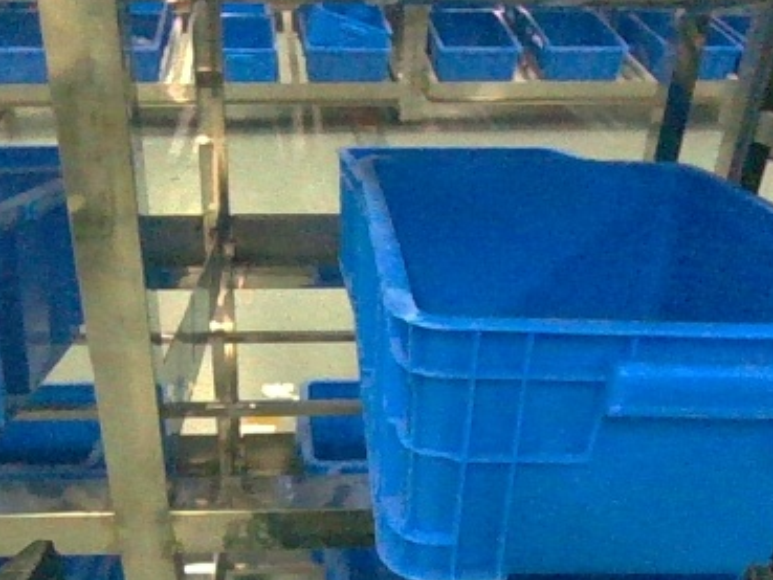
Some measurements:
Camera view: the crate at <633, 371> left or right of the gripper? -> Right
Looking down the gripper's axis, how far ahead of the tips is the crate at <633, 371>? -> 0.274 m
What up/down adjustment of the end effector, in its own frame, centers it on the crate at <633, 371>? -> Down by 0.143 m
